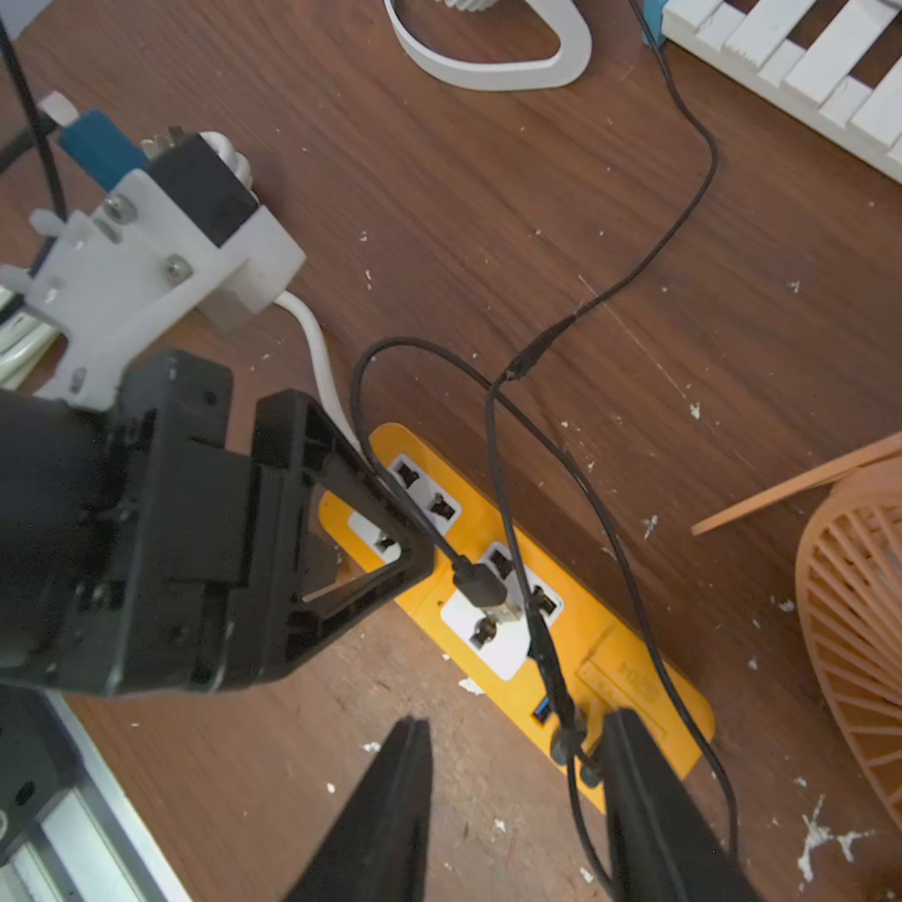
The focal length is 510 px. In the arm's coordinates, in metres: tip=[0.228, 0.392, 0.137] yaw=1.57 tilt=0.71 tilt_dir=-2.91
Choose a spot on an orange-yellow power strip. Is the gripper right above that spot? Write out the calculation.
Orange-yellow power strip: pixel (605, 659)
Going straight down, the gripper lands at: (541, 673)
Gap right in the picture ≈ 0.021 m
Gap up in the picture ≈ 0.003 m
Picture right, in the arm's axes = (cos(yaw), sin(yaw)) = (cos(1.57), sin(1.57)) = (0.001, 1.000)
Picture up, in the arm's axes = (-sin(yaw), cos(yaw)) = (-1.000, 0.001)
Move = gap right · picture right + gap up · picture up = 0.021 · (0.001, 1.000) + 0.003 · (-1.000, 0.001) = (-0.003, 0.021) m
New position = tip + move = (0.228, 0.392) + (-0.003, 0.021) = (0.225, 0.413) m
Distance to move = √((-0.003)² + 0.021²) = 0.021 m
Lined up (within 0.02 m)? 0.021 ≥ 0.02, so no
